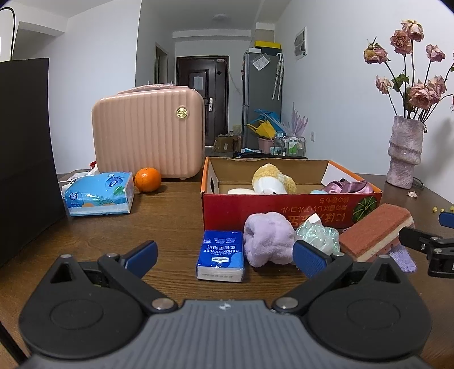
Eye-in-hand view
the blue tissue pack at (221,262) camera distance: 22.8 centimetres
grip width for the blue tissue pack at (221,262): 5.2 centimetres
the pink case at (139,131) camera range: 48.1 centimetres
